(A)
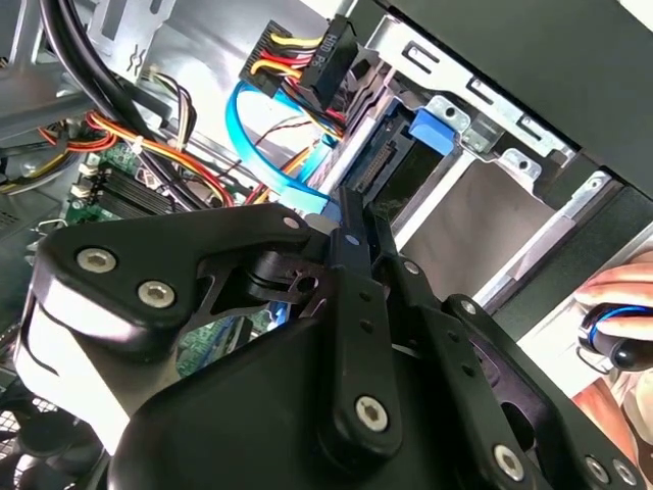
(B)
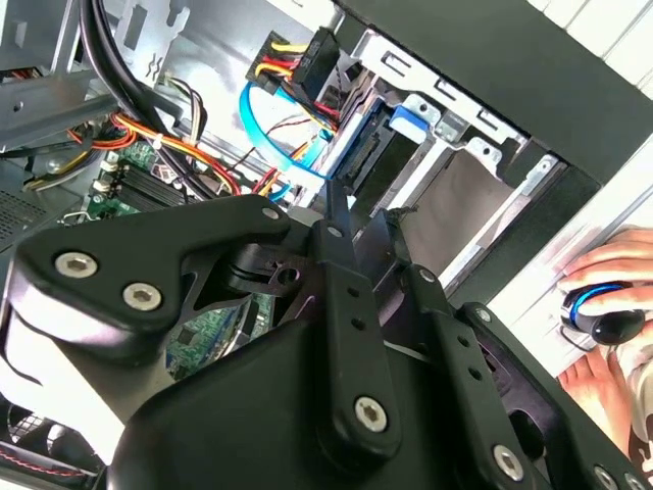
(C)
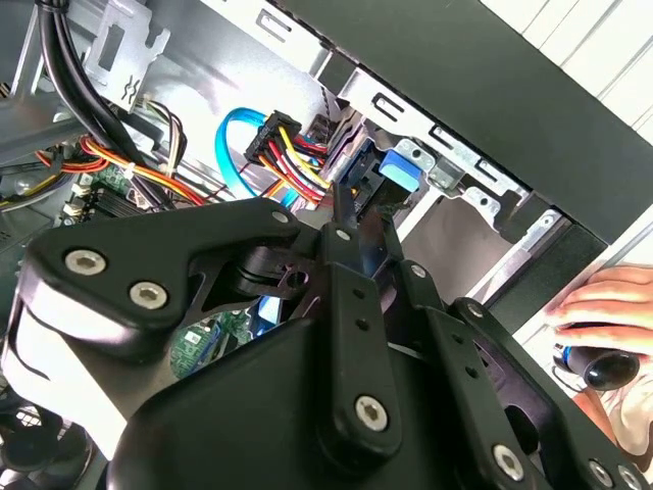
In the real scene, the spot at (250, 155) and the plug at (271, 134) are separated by 1.3 cm, point to point.
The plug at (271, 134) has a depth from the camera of 16.8 cm.
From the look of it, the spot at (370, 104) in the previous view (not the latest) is 19.0 cm from the camera.
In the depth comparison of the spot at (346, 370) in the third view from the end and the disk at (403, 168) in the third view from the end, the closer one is the spot at (346, 370) in the third view from the end.
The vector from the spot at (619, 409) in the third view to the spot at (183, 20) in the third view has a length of 74.8 cm.
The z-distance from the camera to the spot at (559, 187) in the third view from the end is 14.7 cm.
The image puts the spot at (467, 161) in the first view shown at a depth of 15.8 cm.
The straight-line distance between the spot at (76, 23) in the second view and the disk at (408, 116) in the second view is 18.2 cm.
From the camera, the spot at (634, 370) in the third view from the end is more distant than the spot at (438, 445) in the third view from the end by 26.8 cm.
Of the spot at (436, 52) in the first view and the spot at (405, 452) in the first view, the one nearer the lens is the spot at (405, 452) in the first view.
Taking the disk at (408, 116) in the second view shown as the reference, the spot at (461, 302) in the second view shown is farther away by 2.7 cm.
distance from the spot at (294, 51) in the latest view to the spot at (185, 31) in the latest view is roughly 19.4 cm
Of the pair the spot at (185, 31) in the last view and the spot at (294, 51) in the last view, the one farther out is the spot at (185, 31) in the last view.
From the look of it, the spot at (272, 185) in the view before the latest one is 29.3 cm from the camera.
